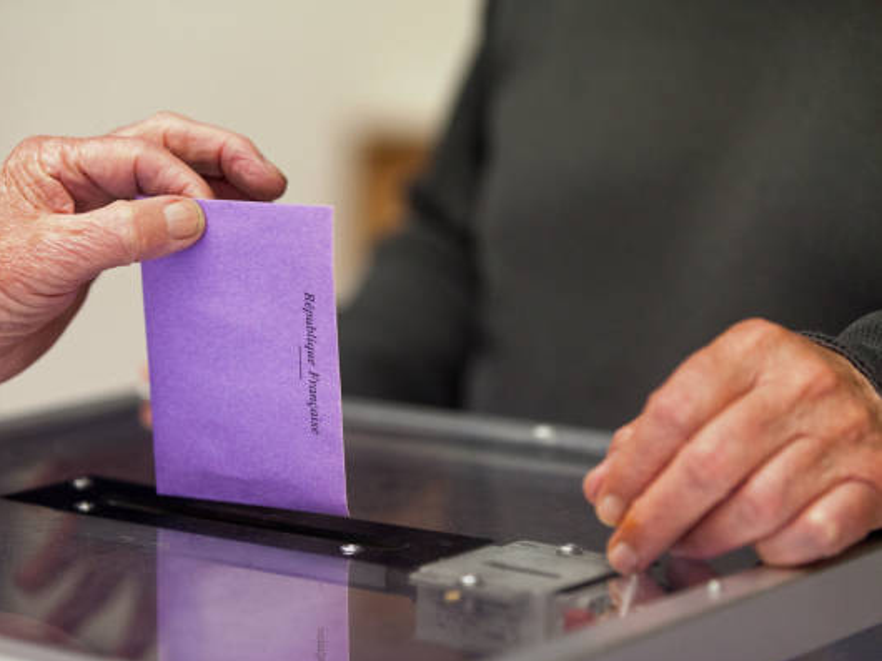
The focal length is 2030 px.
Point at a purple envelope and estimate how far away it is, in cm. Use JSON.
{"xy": [247, 360], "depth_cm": 87.2}
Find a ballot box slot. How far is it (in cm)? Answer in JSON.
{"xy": [250, 523], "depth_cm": 89.7}
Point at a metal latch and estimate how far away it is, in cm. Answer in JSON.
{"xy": [503, 593], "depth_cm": 76.8}
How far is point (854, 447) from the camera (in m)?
0.805
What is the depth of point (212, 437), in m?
0.899
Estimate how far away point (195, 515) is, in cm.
91.3
